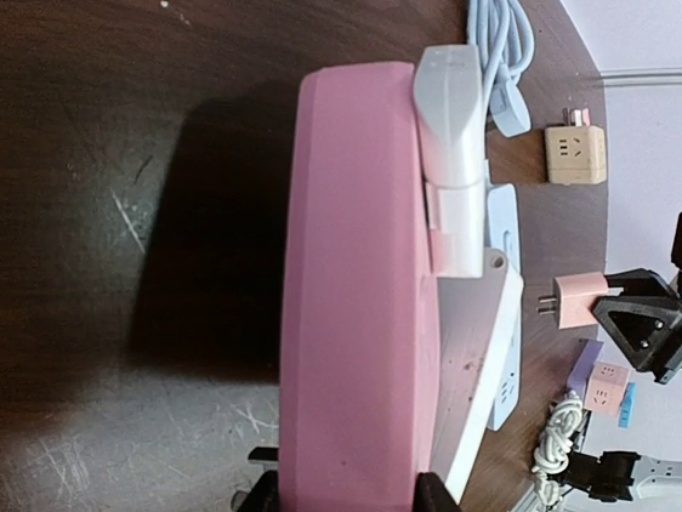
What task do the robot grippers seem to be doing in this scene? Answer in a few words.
Picking up items from a table
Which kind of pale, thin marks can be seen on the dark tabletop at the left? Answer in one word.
Scratches
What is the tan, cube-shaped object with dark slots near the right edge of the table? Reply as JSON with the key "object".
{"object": "plug adapter"}
how far away is the spot at [453, 159] from the spot at pixel [79, 419]
In inches, please. Digits only.
5.1
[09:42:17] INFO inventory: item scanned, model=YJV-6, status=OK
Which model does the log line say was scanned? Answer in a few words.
YJV-6
